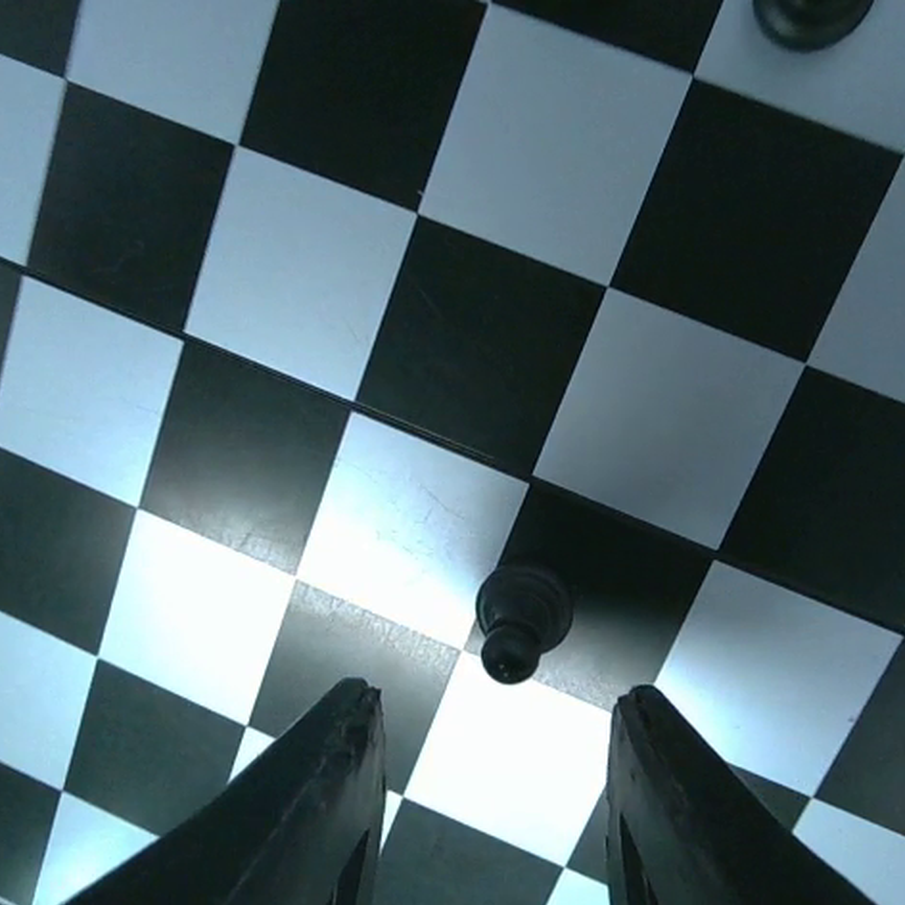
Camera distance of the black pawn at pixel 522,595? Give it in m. approx. 0.12 meters
